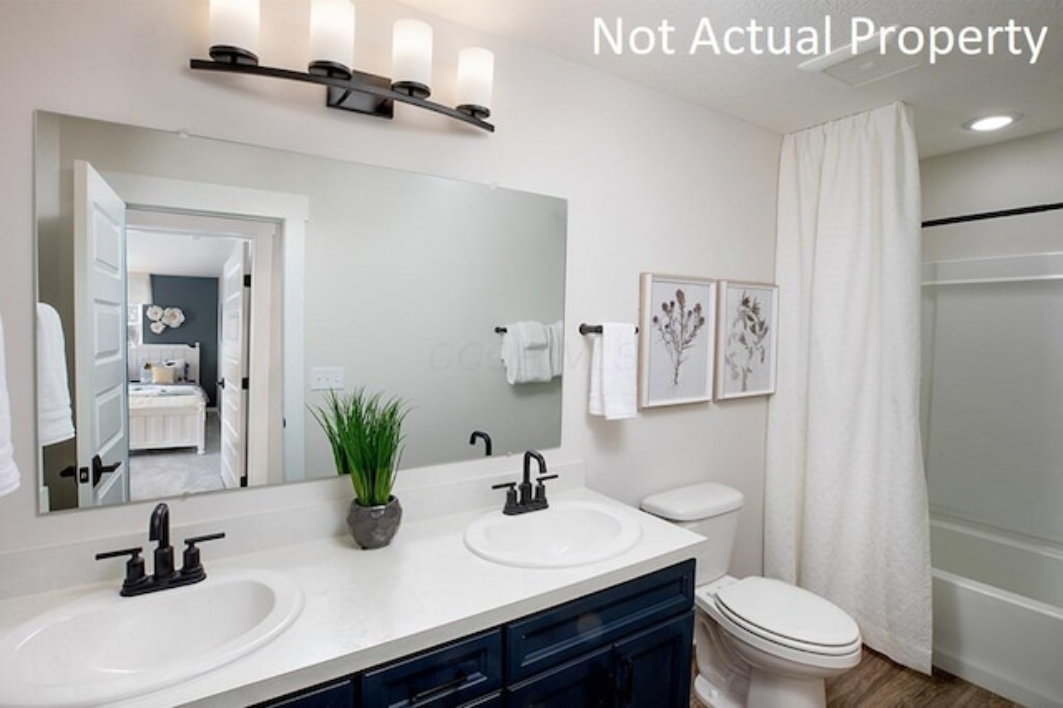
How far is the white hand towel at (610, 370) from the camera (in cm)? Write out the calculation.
Edges: (615, 322), (614, 420)
Actual size ≈ 35.2 cm
Size in the image = sqrt((615 - 614)^2 + (420 - 322)^2) = 98 px
Focal length ≈ 530 px
Depth = focal length * actual size / size in the image = 530 * 35.2 / 98 = 190.4 cm
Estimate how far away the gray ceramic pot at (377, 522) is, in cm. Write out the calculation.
Edges: (346, 522), (401, 522)
Actual size ≈ 14.2 cm
Size in the image = 401 - 346 = 55 px
Depth = focal length * actual size / size in the image = 530 * 14.2 / 55 = 136.8 cm
